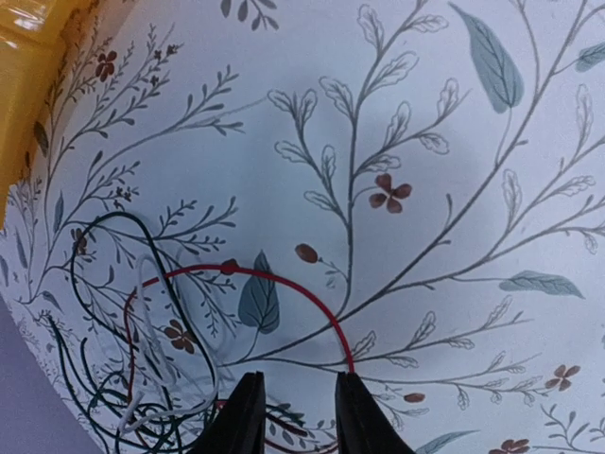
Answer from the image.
Let me check the distance from the spot at pixel (214,176) to the spot at pixel (454,244).
(A) 0.08m (B) 0.04m
(A)

Looking at this photo, what's the depth of the spot at pixel (319,220)?
(A) 0.05m (B) 0.10m (C) 0.07m (D) 0.15m
(B)

So how far away from us is the spot at pixel (454,244) in this picture?
(A) 0.06m (B) 0.09m
(B)

how about the spot at pixel (468,349), is it farther than 0.07m from the camera
(A) No (B) Yes
(B)

Need depth of the spot at pixel (282,102) from the camera.
(A) 0.10m (B) 0.16m
(A)

please estimate depth for the spot at pixel (248,183)
(A) 0.22m (B) 0.11m (C) 0.15m
(B)

